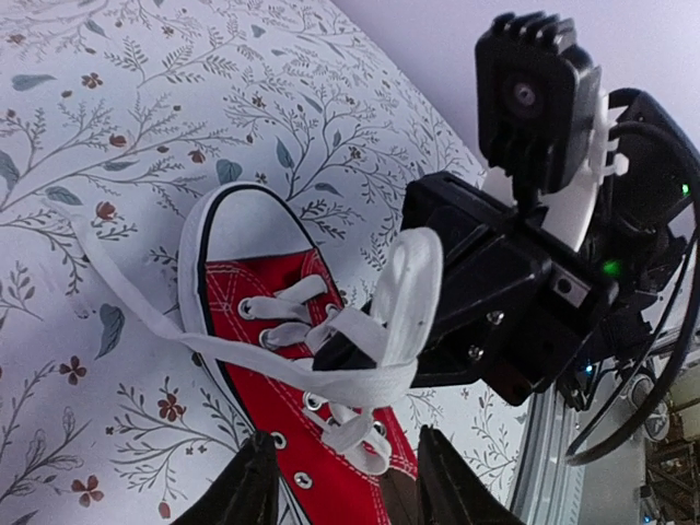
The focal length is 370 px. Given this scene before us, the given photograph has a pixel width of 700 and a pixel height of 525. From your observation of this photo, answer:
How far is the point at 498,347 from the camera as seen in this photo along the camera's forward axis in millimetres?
140

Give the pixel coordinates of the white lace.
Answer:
[410, 283]

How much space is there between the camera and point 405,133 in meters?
0.448

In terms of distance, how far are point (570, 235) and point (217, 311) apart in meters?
0.151

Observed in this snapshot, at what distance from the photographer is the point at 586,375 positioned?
1.466 feet

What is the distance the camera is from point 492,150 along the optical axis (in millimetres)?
115

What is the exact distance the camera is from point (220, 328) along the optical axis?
15.4cm

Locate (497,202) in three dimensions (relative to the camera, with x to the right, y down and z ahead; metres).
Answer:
(0.065, -0.023, 0.151)

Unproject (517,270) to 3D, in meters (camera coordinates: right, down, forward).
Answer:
(0.057, 0.004, 0.117)

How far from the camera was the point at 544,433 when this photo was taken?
34.7cm

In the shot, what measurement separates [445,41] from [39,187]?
60.4 cm

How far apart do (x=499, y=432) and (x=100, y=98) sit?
1.373 ft

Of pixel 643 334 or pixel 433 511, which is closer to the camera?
pixel 433 511

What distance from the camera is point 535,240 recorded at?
0.443ft

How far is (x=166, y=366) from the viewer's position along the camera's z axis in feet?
0.533

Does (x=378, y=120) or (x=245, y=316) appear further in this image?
(x=378, y=120)

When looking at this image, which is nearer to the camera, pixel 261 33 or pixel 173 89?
pixel 173 89

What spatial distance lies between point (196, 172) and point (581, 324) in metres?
0.229
